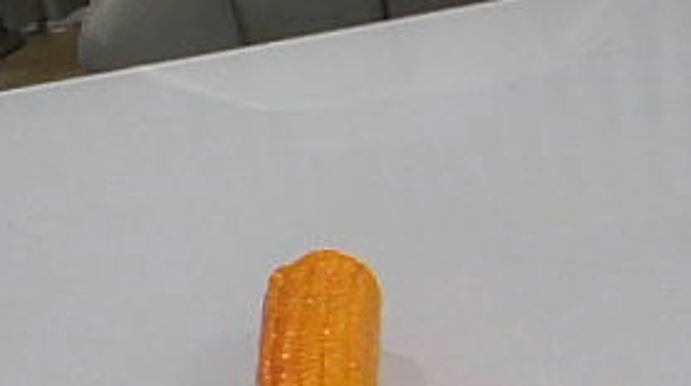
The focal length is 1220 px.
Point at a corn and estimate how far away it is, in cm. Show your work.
Location: (325, 300)
Edge pixels: (259, 379), (376, 384)
Size in the image = √((376 - 259)² + (384 - 379)²) = 117 px
True size ≈ 4.0 cm
Distance from the camera = focal length × true size / size in the image = 1220 × 4.0 / 117 = 41.7 cm
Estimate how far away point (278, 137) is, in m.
0.711
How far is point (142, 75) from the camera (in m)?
0.858
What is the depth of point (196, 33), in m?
1.034
